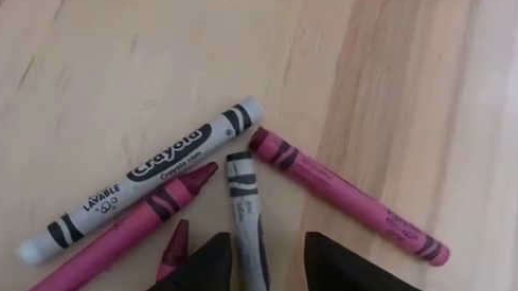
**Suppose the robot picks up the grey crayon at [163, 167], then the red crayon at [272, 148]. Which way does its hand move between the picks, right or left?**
Right

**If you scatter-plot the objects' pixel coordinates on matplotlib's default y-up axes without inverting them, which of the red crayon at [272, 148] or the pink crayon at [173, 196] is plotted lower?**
The red crayon

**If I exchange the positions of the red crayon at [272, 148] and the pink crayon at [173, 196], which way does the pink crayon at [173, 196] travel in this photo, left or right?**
Right

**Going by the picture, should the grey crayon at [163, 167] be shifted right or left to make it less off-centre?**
Right

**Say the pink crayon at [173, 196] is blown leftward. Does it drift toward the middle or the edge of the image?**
The edge

